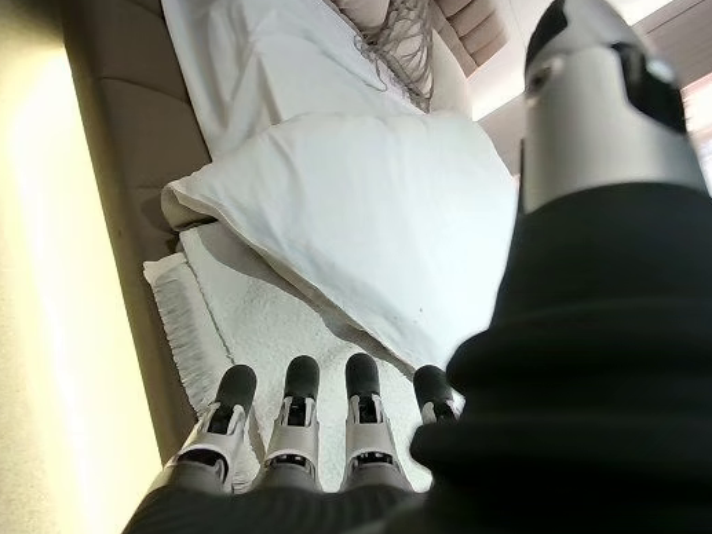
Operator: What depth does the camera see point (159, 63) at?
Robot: 76 centimeters
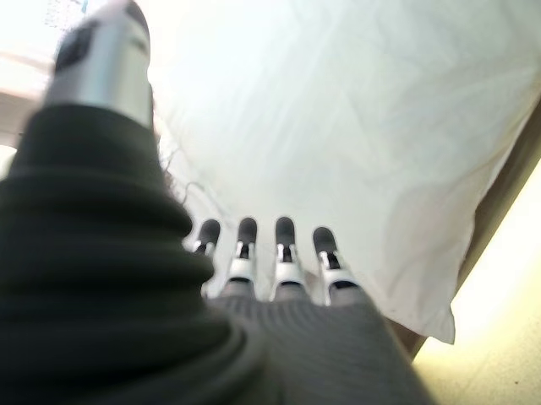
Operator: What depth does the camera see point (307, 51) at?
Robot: 45 centimeters
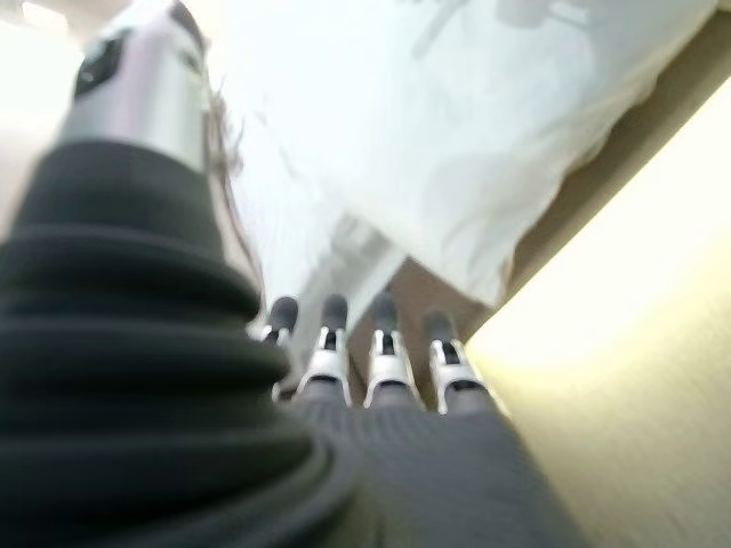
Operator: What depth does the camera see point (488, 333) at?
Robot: 63 centimeters
